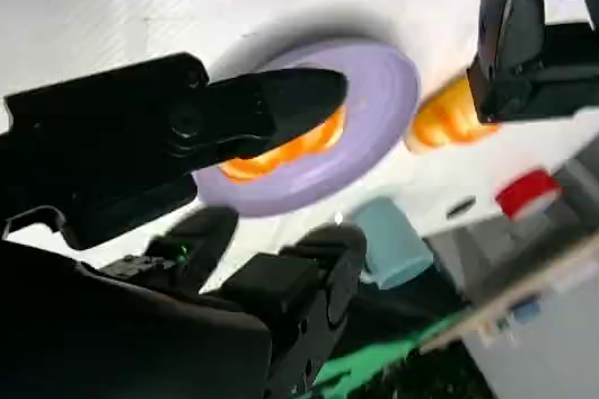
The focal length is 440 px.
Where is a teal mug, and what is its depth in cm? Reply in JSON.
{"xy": [398, 255], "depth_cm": 52.8}
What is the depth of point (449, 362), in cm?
356.5
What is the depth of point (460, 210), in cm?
72.8
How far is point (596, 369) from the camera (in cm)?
185.8
